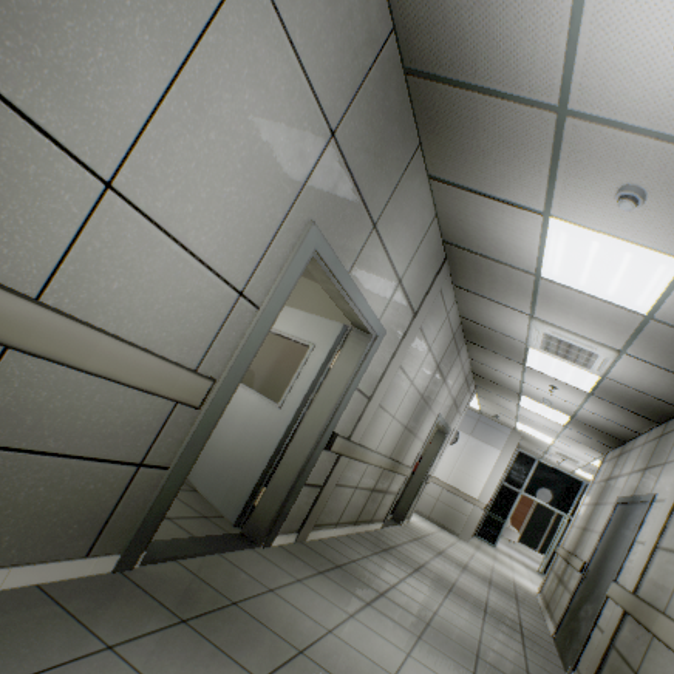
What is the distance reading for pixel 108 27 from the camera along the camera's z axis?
169 cm

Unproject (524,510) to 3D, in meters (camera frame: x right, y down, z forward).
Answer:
(10.82, 10.03, 26.61)

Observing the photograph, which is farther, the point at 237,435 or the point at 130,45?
the point at 237,435

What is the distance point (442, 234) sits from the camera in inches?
188

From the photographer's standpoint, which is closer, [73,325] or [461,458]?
[73,325]

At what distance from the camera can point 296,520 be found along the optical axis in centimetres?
461

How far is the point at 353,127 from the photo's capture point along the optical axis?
296 centimetres

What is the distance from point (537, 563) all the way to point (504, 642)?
1534 cm

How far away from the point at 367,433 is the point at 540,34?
3.92m

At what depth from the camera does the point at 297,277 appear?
9.84 feet

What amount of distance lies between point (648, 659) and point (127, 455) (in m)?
3.78

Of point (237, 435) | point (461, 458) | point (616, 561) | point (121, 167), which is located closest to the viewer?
point (121, 167)

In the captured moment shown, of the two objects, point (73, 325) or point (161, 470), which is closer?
point (73, 325)

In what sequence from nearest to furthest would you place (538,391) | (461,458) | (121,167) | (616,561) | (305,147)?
(121,167), (305,147), (616,561), (538,391), (461,458)

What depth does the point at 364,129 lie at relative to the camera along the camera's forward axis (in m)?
3.05

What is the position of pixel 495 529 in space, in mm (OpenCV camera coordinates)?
(5229, 6352, 15254)

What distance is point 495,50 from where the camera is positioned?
2.63 metres

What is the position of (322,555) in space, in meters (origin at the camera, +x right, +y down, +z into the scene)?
(-0.14, 2.20, 4.76)

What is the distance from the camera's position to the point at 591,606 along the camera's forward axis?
516 centimetres

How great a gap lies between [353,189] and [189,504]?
2.99 m

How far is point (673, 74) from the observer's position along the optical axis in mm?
2191

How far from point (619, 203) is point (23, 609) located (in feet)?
12.0

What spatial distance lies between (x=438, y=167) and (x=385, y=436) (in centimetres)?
336
